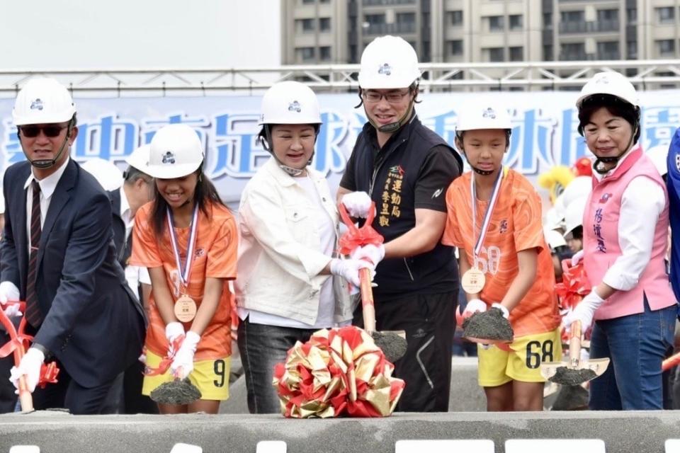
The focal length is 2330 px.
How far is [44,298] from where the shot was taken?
9080 millimetres

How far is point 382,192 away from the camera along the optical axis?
9.28 meters

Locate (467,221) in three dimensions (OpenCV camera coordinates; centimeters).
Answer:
(49, -2, 900)

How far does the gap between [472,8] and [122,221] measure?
80.3 ft

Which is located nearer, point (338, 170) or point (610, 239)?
point (610, 239)

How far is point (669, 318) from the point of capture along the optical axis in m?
8.36

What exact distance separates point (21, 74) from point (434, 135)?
13336 mm

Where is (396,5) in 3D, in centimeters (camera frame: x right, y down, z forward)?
(86, -338, 3551)

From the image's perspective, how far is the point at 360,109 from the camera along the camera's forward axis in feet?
74.7

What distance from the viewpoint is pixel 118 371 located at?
9607 millimetres

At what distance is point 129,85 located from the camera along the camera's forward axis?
899 inches

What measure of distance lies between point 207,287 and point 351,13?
1056 inches

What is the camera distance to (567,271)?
942 centimetres

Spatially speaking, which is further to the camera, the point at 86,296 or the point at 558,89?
the point at 558,89

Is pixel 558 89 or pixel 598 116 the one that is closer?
pixel 598 116

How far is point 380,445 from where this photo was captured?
6787 mm

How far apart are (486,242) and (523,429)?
232 centimetres

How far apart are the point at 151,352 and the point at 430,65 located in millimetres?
13235

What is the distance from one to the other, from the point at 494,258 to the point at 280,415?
6.08 ft

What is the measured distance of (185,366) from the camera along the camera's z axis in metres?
8.68

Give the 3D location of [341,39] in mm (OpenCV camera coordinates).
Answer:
(16, -2859, 35537)
